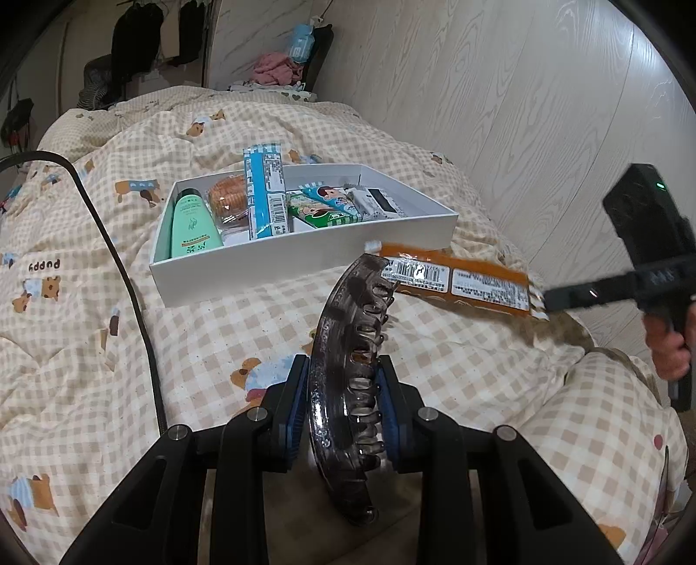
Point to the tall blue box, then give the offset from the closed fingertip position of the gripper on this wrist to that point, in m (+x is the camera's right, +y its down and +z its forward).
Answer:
[266,196], offset (-0.066, -0.123, 0.086)

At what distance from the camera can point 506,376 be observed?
0.441 feet

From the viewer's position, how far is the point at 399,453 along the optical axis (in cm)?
6.7

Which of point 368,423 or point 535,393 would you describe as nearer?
point 368,423

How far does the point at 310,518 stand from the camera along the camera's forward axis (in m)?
0.072

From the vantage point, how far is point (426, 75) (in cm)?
63.9

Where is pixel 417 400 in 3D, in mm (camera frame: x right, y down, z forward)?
(26, 36, 86)

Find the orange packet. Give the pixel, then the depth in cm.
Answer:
(461,280), 16.1 cm

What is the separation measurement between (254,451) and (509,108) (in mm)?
810

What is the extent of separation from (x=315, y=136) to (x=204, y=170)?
187 millimetres

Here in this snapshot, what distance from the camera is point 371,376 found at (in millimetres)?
105

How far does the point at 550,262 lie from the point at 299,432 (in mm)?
679

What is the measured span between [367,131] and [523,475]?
615mm

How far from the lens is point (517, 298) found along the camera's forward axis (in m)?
0.151

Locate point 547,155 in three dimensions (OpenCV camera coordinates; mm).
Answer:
(489, -338, 427)

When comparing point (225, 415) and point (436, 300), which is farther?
point (436, 300)

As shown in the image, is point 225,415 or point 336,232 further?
point 336,232

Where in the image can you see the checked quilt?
(87, 270)

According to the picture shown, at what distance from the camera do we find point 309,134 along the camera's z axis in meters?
0.380

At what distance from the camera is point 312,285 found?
0.555 ft
